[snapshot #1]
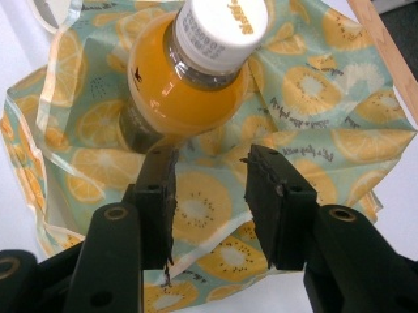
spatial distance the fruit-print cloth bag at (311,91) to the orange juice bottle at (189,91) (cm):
14.3
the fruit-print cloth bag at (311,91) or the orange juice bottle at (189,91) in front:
orange juice bottle
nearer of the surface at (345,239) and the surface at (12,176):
surface at (345,239)
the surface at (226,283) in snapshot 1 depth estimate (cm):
19.9
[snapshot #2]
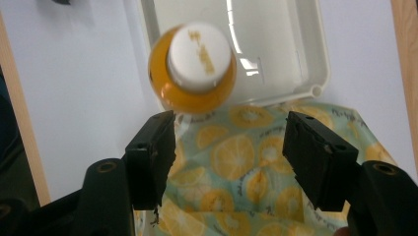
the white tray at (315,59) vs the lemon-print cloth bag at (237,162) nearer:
lemon-print cloth bag
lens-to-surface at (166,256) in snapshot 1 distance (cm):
7.9
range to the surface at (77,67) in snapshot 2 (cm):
24.4
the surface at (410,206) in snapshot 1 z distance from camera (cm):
34.0
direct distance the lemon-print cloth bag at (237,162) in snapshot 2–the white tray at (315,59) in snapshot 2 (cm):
17.4
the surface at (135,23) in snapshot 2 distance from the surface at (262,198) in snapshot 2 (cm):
26.4
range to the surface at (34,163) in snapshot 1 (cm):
18.6
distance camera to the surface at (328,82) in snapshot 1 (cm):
23.7
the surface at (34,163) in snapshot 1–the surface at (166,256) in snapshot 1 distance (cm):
15.4
